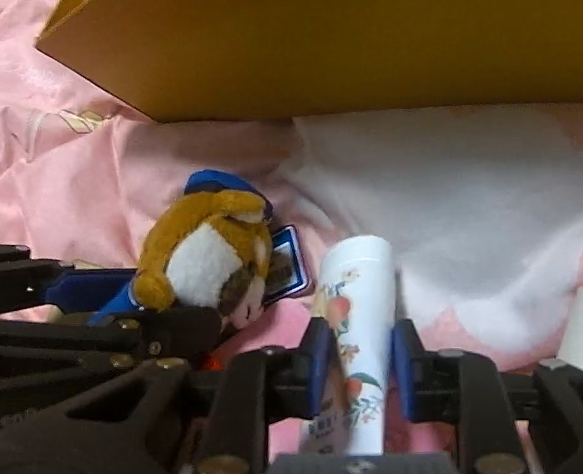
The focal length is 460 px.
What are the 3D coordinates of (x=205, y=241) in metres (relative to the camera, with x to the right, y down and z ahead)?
(-0.034, 0.002, 0.183)

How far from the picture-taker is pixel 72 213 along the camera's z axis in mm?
279

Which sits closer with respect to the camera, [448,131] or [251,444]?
[251,444]

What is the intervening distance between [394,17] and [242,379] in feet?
0.379

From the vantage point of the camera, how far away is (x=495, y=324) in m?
0.150

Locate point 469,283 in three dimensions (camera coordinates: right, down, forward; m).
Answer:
(0.063, 0.017, 0.159)

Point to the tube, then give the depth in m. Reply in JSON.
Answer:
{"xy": [358, 319], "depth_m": 0.144}

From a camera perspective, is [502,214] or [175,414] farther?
[502,214]

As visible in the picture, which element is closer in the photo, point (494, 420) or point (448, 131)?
point (494, 420)

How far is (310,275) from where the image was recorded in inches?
8.73

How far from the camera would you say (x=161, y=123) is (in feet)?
0.945

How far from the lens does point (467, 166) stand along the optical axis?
0.543 feet

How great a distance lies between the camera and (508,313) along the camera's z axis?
146 millimetres

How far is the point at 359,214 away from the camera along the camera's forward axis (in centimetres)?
19.6

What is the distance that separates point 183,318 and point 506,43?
0.147 meters

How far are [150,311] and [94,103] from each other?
229mm

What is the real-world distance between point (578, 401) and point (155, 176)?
0.250 metres

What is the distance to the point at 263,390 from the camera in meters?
0.086
